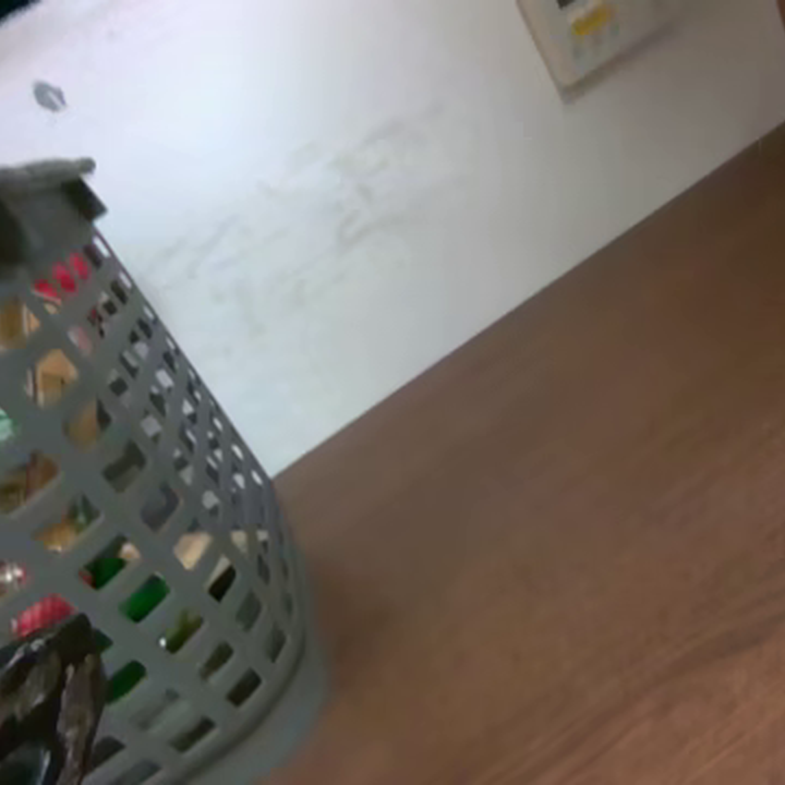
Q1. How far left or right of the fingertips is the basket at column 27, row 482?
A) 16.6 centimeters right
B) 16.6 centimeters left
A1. B

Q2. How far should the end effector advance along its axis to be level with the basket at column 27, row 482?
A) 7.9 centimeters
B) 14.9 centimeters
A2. B

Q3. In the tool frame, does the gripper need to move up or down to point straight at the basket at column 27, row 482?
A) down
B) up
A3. A

